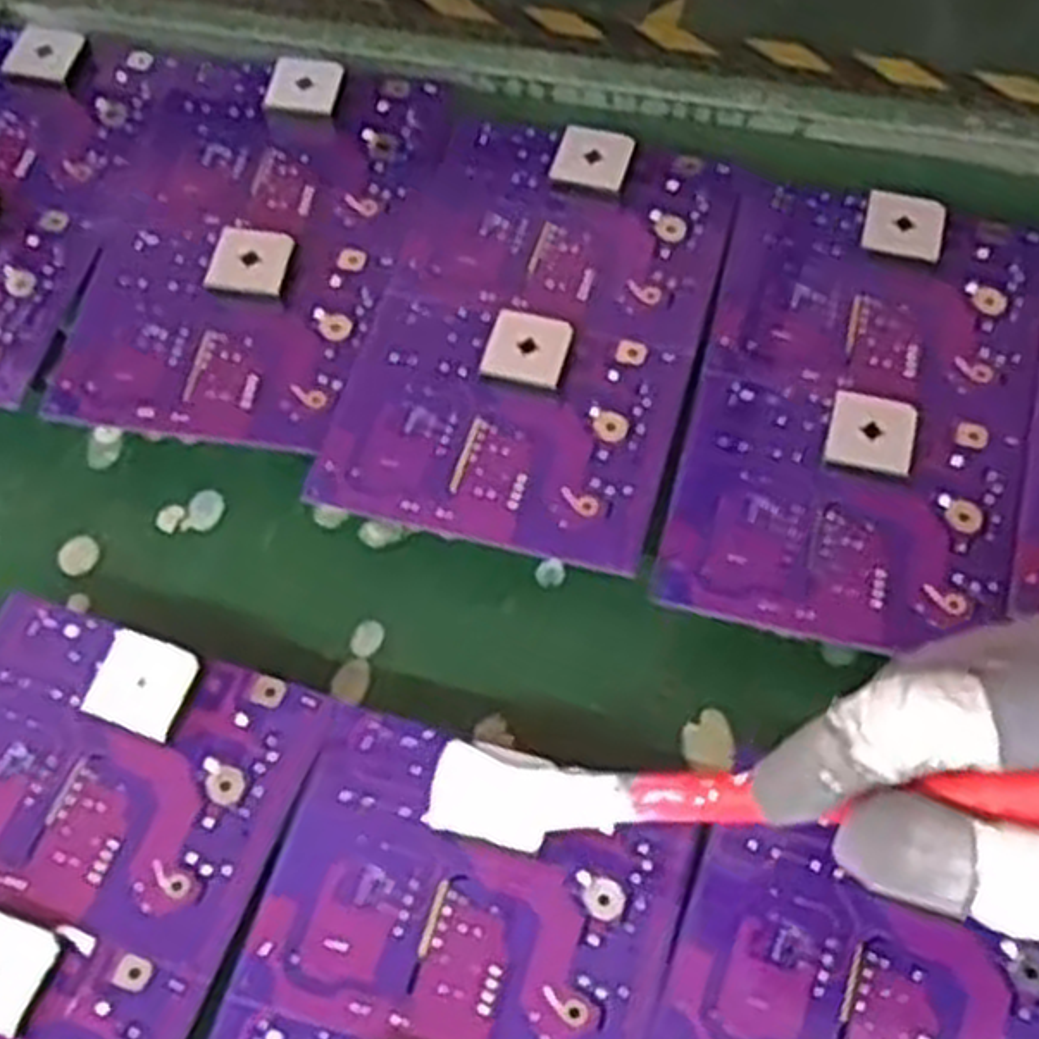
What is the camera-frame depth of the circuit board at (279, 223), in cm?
56.9
